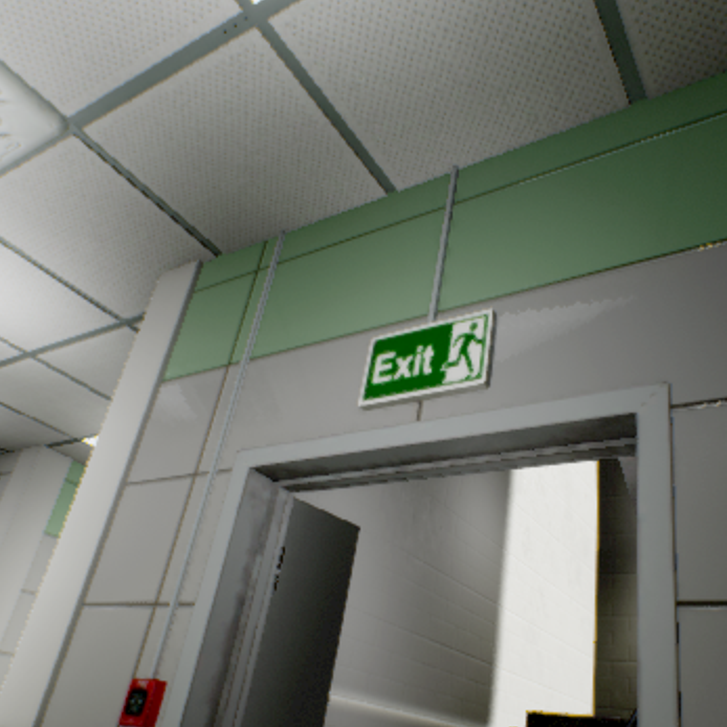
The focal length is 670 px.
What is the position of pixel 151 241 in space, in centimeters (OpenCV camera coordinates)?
(-98, -55, 344)

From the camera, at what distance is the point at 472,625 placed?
16.6 ft

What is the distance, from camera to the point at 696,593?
135 cm

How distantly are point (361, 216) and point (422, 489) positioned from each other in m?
2.51

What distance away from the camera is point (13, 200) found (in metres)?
3.37

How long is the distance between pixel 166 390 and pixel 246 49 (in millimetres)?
1417

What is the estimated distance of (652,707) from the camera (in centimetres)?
126

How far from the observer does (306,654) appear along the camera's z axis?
7.98 feet

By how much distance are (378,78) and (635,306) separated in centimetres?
121

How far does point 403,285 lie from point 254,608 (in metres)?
1.26

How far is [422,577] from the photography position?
15.2ft

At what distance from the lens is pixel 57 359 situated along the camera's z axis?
4.68m

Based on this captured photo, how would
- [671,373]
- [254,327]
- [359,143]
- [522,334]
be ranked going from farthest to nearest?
[254,327] → [359,143] → [522,334] → [671,373]

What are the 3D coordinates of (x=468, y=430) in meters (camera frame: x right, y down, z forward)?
(0.31, 0.20, 1.94)

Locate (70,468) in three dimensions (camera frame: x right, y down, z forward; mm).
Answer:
(-2607, 989, 6338)

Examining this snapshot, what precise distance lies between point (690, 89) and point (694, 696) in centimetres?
185

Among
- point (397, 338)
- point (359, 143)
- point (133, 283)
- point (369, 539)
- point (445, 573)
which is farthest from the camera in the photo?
point (445, 573)

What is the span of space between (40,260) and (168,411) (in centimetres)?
132

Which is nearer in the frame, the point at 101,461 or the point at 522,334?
the point at 522,334

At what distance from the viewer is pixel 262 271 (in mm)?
3132

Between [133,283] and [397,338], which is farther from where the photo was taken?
[133,283]

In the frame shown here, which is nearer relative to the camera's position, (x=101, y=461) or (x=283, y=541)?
(x=283, y=541)

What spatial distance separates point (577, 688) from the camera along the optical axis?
6544mm
